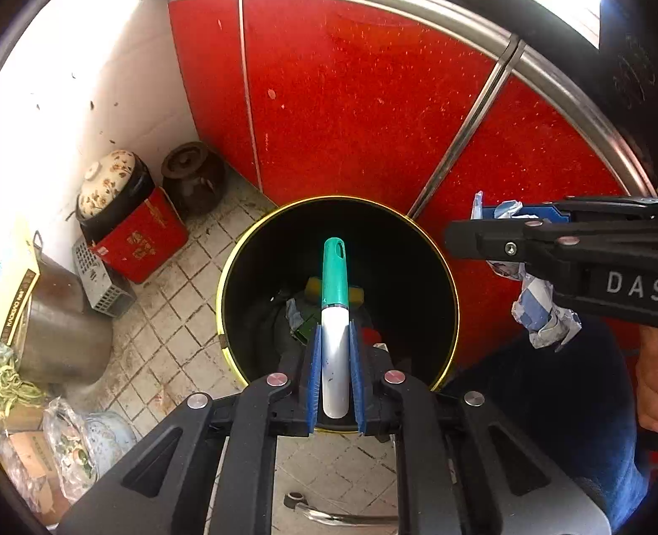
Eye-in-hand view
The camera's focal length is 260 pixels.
the surface at (248, 170) depth (from camera) (cm): 67
the surface at (461, 232) depth estimate (cm): 10
depth order the surface at (180, 356) vs the surface at (394, 152) - farther: surface at (180, 356)
measured depth of the surface at (144, 376) (cm): 59
distance from camera to the surface at (226, 146) (cm): 65
